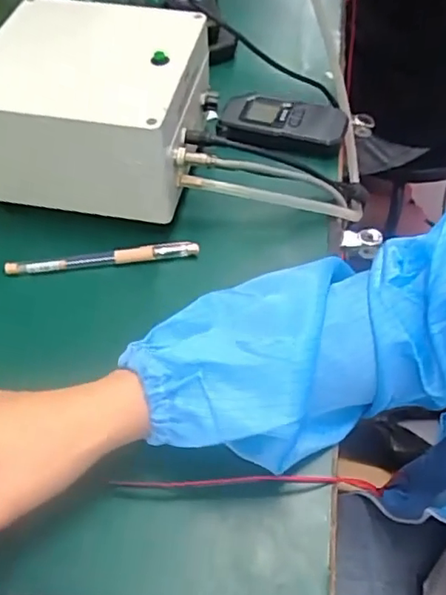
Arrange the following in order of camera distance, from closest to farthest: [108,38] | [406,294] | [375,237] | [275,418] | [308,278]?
[275,418]
[406,294]
[308,278]
[108,38]
[375,237]

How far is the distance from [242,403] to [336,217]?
233 mm

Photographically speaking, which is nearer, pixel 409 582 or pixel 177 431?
pixel 177 431

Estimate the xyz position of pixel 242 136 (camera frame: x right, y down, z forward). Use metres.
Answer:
(0.018, -0.149, 0.532)

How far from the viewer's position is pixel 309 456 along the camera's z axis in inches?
13.65

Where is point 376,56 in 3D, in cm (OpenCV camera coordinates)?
(24.7, -38.4, 91.6)

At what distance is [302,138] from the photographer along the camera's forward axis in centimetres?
52.5

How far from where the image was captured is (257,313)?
0.360 metres

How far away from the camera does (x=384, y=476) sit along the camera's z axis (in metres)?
0.749

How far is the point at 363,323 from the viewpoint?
1.127ft

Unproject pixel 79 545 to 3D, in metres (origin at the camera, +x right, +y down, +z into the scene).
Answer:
(-0.088, 0.152, 0.340)

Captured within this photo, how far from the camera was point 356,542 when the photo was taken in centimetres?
49.5

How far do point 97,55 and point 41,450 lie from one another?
0.936 ft

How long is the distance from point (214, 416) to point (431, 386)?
0.142m

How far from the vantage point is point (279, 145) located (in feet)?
1.737

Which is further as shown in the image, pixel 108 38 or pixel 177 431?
pixel 108 38

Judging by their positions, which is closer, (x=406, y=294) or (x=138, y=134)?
(x=406, y=294)

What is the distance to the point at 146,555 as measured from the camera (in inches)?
13.59

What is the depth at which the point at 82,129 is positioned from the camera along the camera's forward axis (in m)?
0.391

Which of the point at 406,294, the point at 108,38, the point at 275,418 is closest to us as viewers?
the point at 275,418

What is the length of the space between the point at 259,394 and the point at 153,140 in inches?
7.90

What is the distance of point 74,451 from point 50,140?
0.220 m

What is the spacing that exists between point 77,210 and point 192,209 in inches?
3.68
